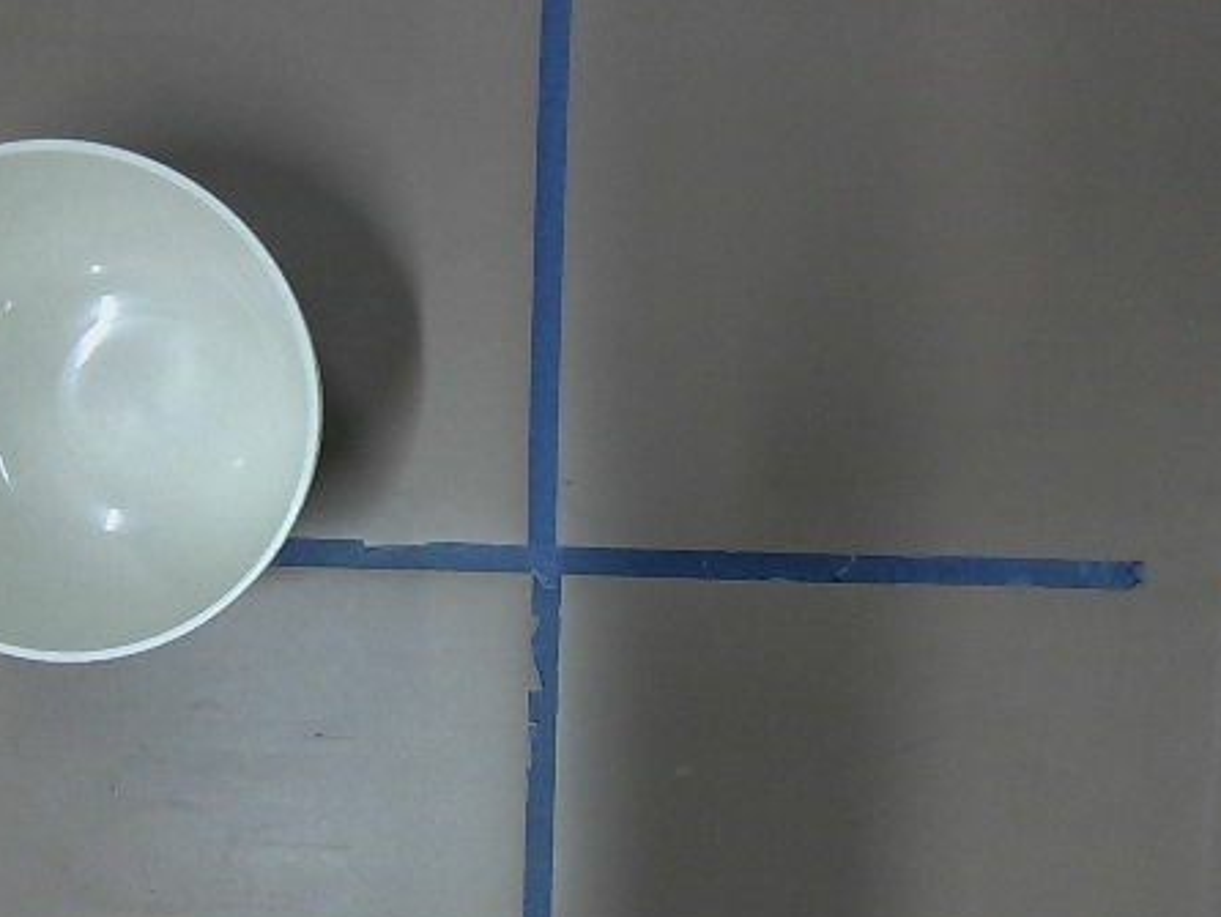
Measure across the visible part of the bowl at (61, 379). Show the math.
Physical size ≈ 15.3 cm
Opposite edges: (61, 140), (61, 661)
Size in pixels = 661 - 140 = 521 px
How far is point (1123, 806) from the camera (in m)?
0.447
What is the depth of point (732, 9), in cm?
42.1
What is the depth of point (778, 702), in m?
0.444
